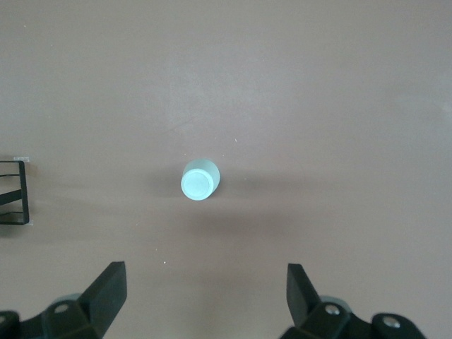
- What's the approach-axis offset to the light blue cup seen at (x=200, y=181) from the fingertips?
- 0.310 m
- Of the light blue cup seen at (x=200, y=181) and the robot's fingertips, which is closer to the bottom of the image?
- the robot's fingertips
